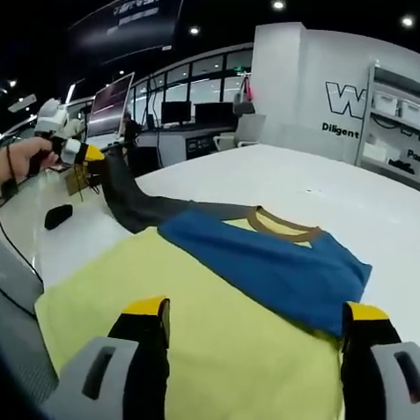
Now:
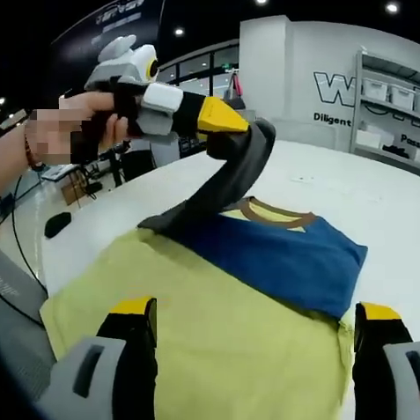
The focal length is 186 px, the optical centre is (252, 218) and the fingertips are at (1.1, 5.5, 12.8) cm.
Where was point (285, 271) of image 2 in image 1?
[290, 286]
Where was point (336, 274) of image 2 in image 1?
[340, 293]
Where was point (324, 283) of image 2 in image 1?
[328, 301]
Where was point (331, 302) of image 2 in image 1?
[335, 321]
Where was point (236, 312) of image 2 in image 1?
[239, 324]
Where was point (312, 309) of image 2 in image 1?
[316, 328]
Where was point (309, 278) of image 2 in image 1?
[313, 296]
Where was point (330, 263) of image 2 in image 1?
[334, 281]
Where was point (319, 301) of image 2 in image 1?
[323, 320]
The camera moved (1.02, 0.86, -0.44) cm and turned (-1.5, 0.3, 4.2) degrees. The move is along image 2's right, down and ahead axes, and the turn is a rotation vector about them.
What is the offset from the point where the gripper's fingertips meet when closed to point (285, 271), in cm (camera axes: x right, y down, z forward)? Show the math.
Match in image 1: (290, 286)
Lens distortion: small
Corrected for the turn = (290, 286) rotated by (1.5, -0.3, -4.2) degrees = (293, 278)
Shift in x = 293 - 285 = 8 px, too small to triangulate
Estimated depth ≈ 21.4 cm
Right of the camera ≈ 4.0 cm
Down from the camera ≈ 6.4 cm
From the fingertips = (right, down, depth) - fingertips = (4.0, 6.4, 21.4) - (1.1, 5.5, 12.8) = (2.9, 0.9, 8.6) cm
Is that point where the fingertips would close? no
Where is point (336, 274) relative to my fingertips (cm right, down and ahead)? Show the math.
Match in image 1: (340, 293)
Lens distortion: too large to triangulate
Estimated depth ≈ 20.0 cm
Right of the camera ≈ 10.1 cm
Down from the camera ≈ 6.7 cm
From the fingertips = (right, down, depth) - fingertips = (10.1, 6.7, 20.0) - (1.1, 5.5, 12.8) = (9.0, 1.2, 7.2) cm
Is that point where the fingertips would close? no
